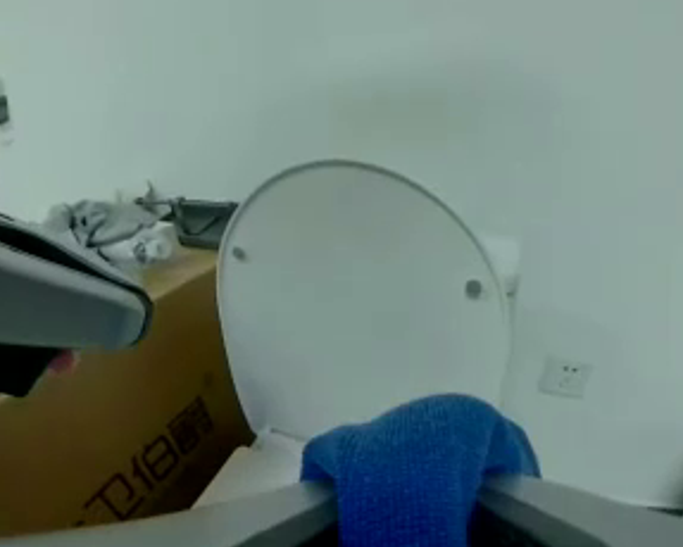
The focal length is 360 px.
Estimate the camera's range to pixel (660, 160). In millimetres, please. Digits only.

372

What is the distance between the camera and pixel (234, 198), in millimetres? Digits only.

740

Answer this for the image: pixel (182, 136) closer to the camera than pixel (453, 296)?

No.

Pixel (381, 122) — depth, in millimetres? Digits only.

548

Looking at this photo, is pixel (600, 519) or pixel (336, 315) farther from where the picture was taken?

pixel (336, 315)

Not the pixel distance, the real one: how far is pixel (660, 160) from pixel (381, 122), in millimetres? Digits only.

425

